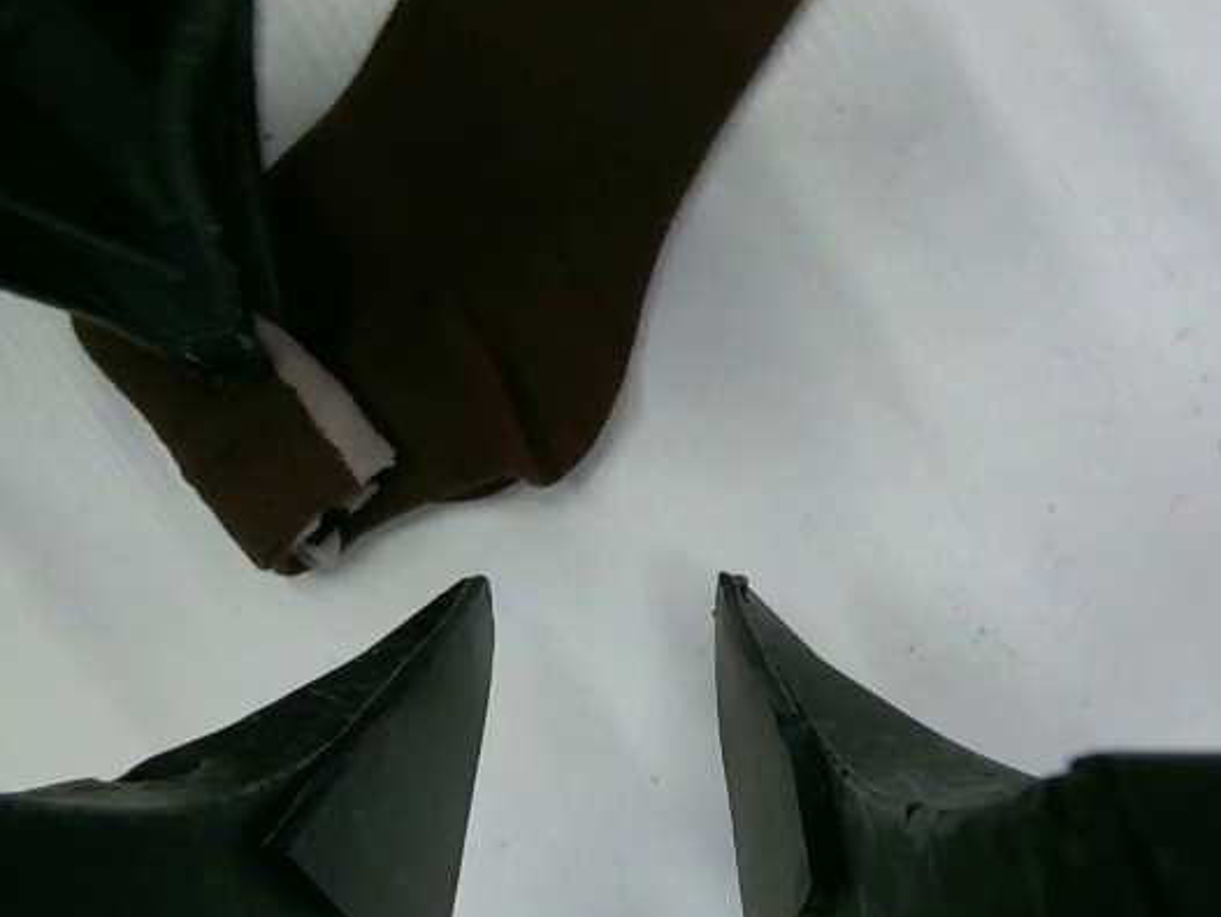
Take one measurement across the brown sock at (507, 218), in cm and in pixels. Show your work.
Real span ≈ 8.8 cm
Endpoints: (353, 81), (636, 333)
Apparent span = √((636 - 353)² + (333 - 81)²) = 379 px
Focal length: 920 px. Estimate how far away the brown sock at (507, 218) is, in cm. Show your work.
Distance = focal length · real span / apparent span = 920 · 8.8 / 379 = 21.4 cm
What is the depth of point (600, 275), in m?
0.213
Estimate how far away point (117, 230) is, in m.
0.156
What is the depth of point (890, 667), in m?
0.219
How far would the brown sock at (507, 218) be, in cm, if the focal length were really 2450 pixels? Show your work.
Distance = focal length · real span / apparent span = 2450 · 8.8 / 379 = 56.9 cm
